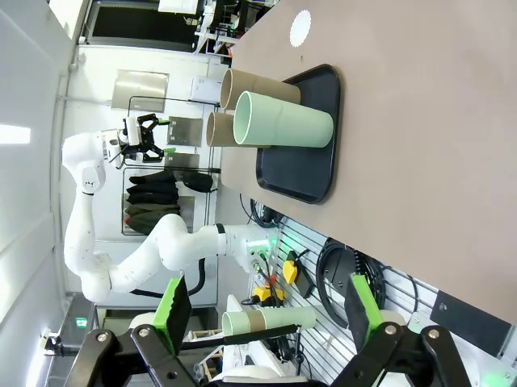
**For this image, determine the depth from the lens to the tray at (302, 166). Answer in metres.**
0.590 metres

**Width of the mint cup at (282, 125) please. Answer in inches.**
3.0 inches

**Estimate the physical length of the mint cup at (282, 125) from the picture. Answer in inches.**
6.9 inches

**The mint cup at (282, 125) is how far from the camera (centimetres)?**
45.0 centimetres

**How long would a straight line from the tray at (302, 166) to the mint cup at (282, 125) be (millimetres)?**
157 millimetres

